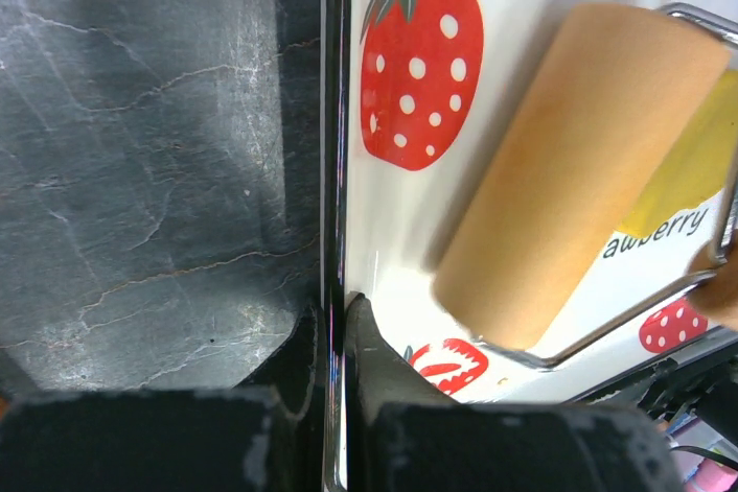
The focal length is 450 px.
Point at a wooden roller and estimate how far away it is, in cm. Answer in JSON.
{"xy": [633, 65], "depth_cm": 11.5}
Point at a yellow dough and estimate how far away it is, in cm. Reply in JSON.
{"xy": [686, 182], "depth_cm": 20.4}
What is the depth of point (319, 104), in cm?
11.4
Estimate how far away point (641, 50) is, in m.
0.114
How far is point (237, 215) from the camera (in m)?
0.120
